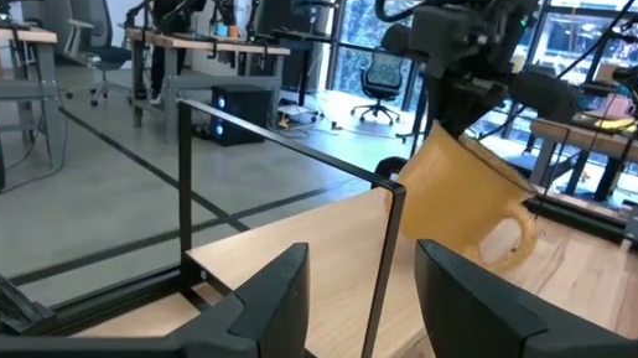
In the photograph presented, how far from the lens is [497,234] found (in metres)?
0.481

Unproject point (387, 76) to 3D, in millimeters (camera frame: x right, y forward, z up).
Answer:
(819, 4839, 1232)

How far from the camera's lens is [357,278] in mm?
350

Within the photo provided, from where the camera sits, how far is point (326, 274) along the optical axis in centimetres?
35.1

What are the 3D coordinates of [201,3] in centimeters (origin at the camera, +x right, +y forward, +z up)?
(-96.5, 332.0, 144.2)

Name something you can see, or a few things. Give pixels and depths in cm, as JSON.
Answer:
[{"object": "mug", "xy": [461, 203], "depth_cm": 35.9}, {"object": "corner post", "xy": [384, 270], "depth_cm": 21.7}]

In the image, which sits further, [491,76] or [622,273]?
[622,273]

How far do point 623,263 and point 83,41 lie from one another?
4554 mm

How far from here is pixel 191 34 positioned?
130.04 inches

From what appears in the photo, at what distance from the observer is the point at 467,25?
0.311 meters

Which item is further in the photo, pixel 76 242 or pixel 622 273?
pixel 76 242

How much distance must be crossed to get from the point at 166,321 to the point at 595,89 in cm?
320.7

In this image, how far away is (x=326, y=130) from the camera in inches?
161.24

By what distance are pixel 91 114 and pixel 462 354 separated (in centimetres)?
441.0

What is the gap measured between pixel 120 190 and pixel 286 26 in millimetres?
2184

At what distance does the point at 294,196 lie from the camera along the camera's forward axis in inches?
108.32

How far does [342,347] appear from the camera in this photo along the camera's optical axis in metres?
0.273

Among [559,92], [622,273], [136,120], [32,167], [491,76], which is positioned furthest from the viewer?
[136,120]
